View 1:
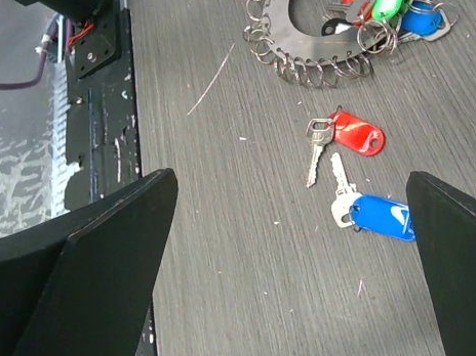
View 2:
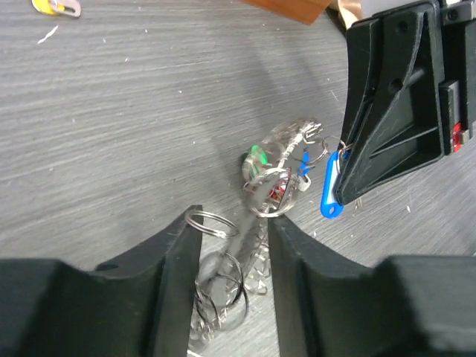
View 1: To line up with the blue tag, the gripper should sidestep right.
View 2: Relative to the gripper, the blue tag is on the right.
